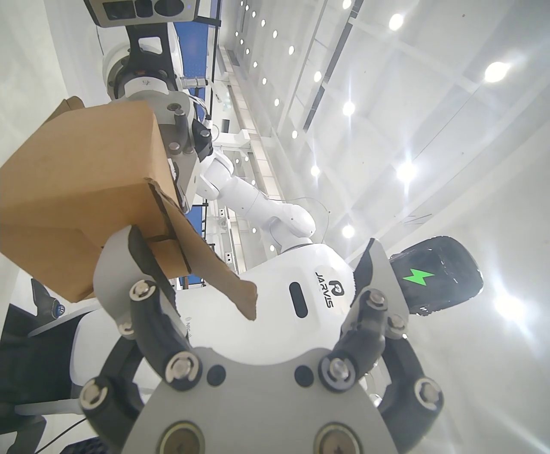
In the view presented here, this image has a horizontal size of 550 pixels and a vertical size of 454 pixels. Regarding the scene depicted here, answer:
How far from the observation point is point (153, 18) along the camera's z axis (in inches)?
4.64

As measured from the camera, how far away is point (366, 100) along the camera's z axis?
4187mm

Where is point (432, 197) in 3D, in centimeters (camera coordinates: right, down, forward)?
(308.7, -59.8, 360.8)

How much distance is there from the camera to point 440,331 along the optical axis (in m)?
3.153

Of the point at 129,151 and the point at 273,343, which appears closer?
the point at 129,151

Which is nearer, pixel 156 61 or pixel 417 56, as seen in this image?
pixel 156 61

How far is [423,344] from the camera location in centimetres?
336.5

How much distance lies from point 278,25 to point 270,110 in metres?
2.323

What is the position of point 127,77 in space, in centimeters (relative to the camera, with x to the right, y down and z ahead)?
(-12.3, -14.0, 17.7)

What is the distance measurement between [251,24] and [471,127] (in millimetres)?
7491

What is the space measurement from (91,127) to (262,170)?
6.797 metres

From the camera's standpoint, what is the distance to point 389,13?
3.409 meters

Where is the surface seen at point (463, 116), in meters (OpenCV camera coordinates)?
(3.142, -1.782, 2.952)

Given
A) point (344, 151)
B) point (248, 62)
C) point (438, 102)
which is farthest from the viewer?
point (248, 62)

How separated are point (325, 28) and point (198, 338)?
264.88 inches

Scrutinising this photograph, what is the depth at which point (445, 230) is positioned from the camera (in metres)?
3.416

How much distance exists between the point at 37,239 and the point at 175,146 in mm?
101

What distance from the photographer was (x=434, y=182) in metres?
3.488

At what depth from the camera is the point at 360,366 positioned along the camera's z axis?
6.1cm

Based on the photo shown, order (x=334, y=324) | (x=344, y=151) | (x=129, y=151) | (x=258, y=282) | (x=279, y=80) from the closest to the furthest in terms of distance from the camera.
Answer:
(x=129, y=151), (x=334, y=324), (x=258, y=282), (x=344, y=151), (x=279, y=80)

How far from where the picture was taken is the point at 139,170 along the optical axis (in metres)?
0.085

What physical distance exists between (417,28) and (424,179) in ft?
8.475

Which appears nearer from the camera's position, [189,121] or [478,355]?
[189,121]
